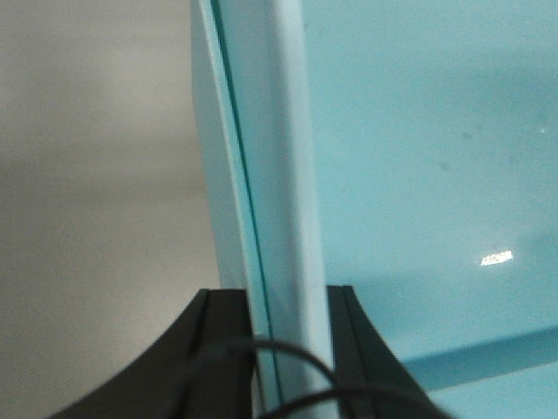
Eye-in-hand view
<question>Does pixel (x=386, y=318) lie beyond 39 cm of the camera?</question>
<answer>No</answer>
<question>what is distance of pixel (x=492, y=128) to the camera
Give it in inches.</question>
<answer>7.2 in from the camera.</answer>
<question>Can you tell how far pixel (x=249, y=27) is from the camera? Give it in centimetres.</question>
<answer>It's 8.0 cm away.</answer>
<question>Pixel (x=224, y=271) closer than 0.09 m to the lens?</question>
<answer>No</answer>
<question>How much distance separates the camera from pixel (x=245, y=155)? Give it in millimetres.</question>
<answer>It's roughly 98 mm from the lens.</answer>
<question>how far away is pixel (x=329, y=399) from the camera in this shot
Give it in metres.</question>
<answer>Roughly 0.075 m from the viewpoint.</answer>
